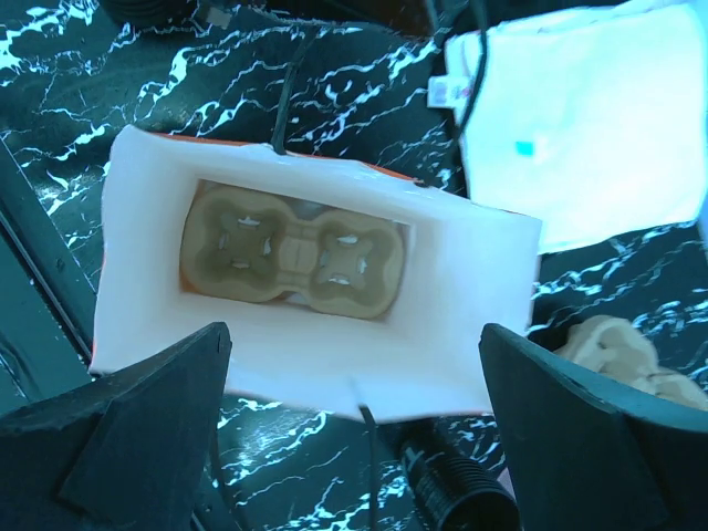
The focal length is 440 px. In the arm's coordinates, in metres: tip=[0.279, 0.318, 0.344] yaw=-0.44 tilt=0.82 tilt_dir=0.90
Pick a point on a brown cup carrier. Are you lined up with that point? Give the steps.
Brown cup carrier: at (290, 250)
Where the gripper would land if it went straight down: (288, 268)
Offset right in the picture ≈ 0.002 m
Offset up in the picture ≈ 0.017 m
Picture right, in the arm's axes = (cos(yaw), sin(yaw)) = (cos(-0.44), sin(-0.44)) = (0.905, -0.426)
Picture up, in the arm's axes = (-sin(yaw), cos(yaw)) = (0.426, 0.905)
Move = offset right × picture right + offset up × picture up = 0.002 × (0.905, -0.426) + 0.017 × (0.426, 0.905) = (0.009, 0.015) m
New position = tip + move = (0.279, 0.318) + (0.009, 0.015) = (0.288, 0.333) m
Distance to move = √(0.009² + 0.015²) = 0.017 m
Lined up (within 0.02 m)? 0.017 < 0.02, so yes
